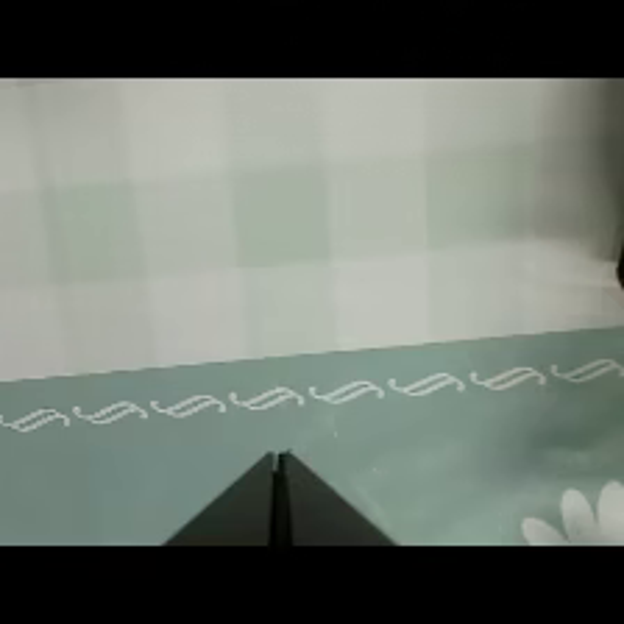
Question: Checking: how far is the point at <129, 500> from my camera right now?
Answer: Estimated at 0.308 metres.

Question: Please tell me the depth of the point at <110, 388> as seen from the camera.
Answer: I'd say 0.294 metres.

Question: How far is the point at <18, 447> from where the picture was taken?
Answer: Looks like 0.302 metres.

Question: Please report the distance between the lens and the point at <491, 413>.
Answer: Roughly 0.293 metres from the viewpoint.

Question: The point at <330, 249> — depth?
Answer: It's about 0.276 metres away.

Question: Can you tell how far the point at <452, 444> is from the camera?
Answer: Its depth is about 0.298 metres.

